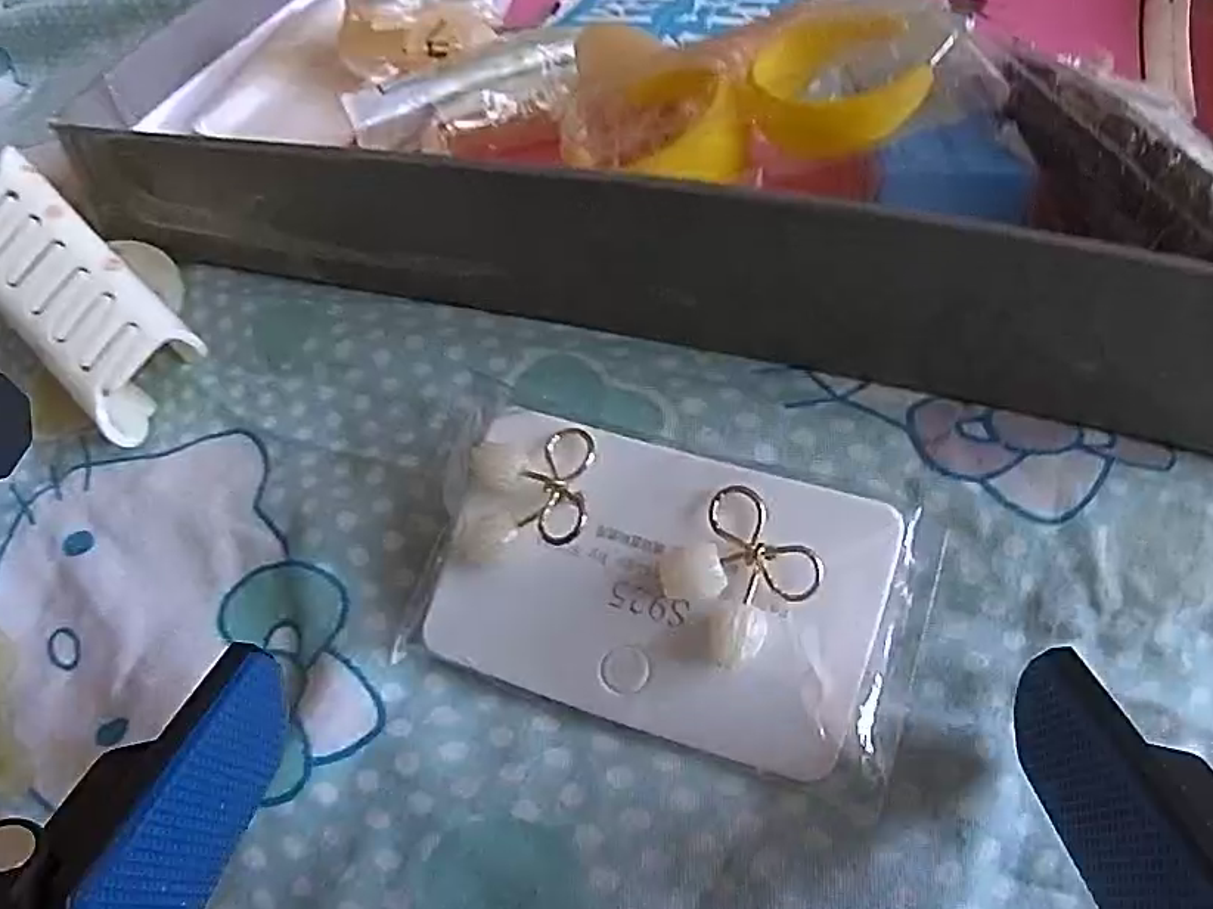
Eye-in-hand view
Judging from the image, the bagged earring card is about 2.7 inches long.
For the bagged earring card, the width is 1.6 inches.
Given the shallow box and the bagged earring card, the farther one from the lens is the shallow box.
